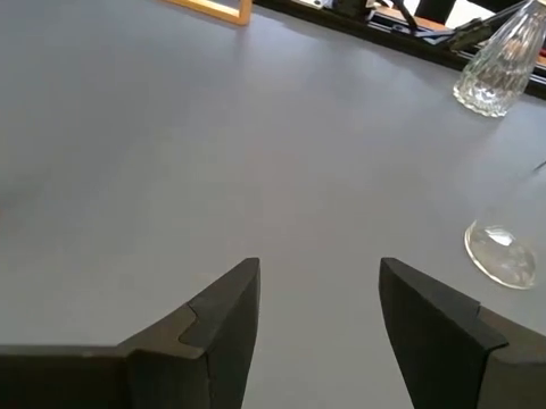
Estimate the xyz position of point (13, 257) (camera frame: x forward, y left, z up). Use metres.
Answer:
(0.201, 0.140, -0.029)

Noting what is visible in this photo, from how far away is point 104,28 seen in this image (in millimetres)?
394

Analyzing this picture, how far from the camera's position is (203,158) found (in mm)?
280

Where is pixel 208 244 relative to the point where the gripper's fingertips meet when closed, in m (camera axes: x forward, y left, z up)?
(0.118, 0.053, -0.005)

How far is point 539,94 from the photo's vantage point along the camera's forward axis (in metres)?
0.466

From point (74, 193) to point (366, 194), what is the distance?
204 mm

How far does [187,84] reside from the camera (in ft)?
1.137

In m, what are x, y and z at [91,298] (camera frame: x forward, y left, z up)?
(0.192, 0.094, -0.049)

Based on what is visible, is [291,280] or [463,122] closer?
[291,280]

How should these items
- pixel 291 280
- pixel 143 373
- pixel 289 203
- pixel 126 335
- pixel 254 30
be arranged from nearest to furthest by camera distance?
pixel 143 373 < pixel 126 335 < pixel 291 280 < pixel 289 203 < pixel 254 30

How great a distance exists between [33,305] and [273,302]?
0.122 meters

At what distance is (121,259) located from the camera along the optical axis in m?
0.210

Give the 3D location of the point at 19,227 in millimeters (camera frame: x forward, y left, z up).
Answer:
(214, 145, -13)

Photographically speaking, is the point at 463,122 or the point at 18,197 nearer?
the point at 18,197

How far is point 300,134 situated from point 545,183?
183 mm

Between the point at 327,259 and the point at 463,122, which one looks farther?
the point at 463,122

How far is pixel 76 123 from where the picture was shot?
0.931 feet

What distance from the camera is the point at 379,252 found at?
245mm

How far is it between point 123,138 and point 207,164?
6.7 centimetres

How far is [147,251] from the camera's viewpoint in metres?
0.217

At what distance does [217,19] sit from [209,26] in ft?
0.081

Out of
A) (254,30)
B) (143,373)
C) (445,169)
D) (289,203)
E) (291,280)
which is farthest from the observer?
(254,30)

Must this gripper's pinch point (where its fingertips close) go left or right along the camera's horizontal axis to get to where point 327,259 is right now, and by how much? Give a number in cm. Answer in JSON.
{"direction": "right", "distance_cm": 2.1}

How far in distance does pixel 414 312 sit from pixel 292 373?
4.69 inches

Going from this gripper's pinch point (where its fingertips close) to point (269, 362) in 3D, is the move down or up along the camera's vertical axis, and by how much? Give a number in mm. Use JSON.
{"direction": "down", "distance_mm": 60}

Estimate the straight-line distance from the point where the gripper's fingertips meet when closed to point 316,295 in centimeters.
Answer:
11.1

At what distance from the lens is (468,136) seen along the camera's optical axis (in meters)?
0.370
